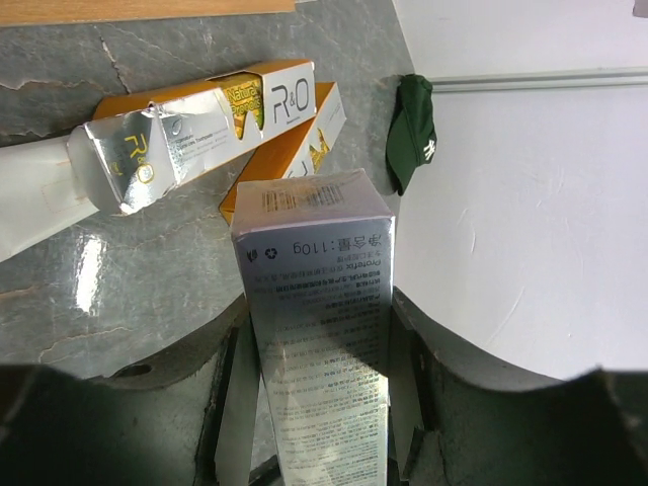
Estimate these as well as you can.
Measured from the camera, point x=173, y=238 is 27.6 cm away.
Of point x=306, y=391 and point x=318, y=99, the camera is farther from point x=318, y=99.
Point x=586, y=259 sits 78.5 cm from the camera.
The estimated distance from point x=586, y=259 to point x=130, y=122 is 85.6 cm.
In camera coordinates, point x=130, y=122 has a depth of 19.0 cm.
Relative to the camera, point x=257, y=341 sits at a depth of 11.4 cm.
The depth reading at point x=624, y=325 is 74.9 cm.
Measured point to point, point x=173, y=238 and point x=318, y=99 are 20.2 cm apart.
